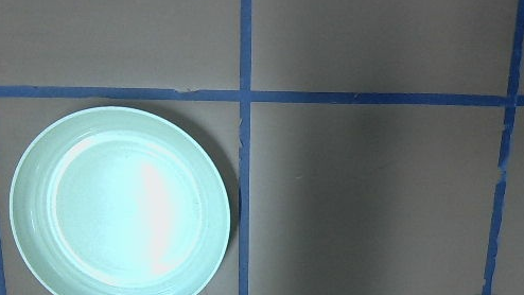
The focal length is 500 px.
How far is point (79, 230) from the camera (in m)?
0.468
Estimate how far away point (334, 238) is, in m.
0.472
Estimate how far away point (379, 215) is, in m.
0.467
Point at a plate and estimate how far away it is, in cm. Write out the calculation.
Location: (120, 207)
Edge pixels: (15, 239), (223, 183)
Apparent span = √((223 - 15)² + (239 - 183)²) = 215 px
Real span ≈ 19.9 cm
Distance = focal length · real span / apparent span = 500 · 19.9 / 215 = 46.3 cm
